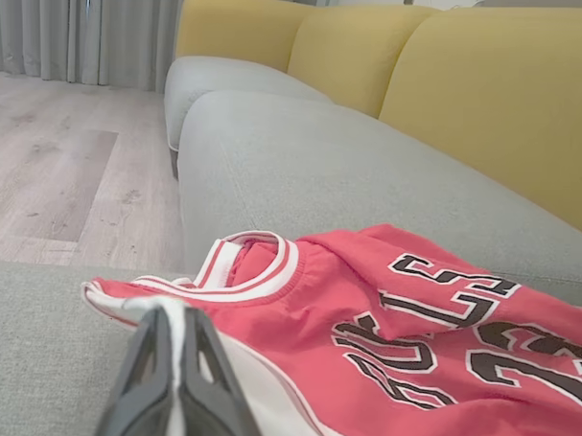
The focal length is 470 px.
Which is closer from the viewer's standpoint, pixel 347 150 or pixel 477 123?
pixel 347 150

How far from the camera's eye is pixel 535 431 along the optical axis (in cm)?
23.9

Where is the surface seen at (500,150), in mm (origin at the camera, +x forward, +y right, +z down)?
(1102, 413, -130)

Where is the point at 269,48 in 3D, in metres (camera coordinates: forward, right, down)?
(2.614, -0.123, -0.874)

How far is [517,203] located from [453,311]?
0.641m

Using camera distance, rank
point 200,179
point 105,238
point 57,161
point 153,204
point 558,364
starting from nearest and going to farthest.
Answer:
1. point 558,364
2. point 200,179
3. point 105,238
4. point 153,204
5. point 57,161

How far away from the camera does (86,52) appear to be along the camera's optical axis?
3127mm

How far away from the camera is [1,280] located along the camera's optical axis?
0.903ft

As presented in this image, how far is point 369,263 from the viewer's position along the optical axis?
0.294 meters

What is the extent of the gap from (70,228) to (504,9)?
117.6 centimetres

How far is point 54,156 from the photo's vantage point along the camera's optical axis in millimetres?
1649

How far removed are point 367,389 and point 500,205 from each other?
0.639m

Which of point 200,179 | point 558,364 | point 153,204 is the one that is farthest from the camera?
point 153,204

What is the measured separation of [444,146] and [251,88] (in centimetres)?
65.9

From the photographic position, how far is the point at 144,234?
1.213 meters

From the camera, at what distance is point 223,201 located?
70.5 cm

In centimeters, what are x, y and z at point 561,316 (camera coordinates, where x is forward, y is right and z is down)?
(28.3, 14.2, 5.4)

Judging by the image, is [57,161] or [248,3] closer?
[57,161]

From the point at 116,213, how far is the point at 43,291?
108.5cm

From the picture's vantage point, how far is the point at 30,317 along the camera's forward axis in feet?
0.813

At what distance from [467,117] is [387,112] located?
0.407m

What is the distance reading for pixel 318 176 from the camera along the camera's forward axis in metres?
0.719
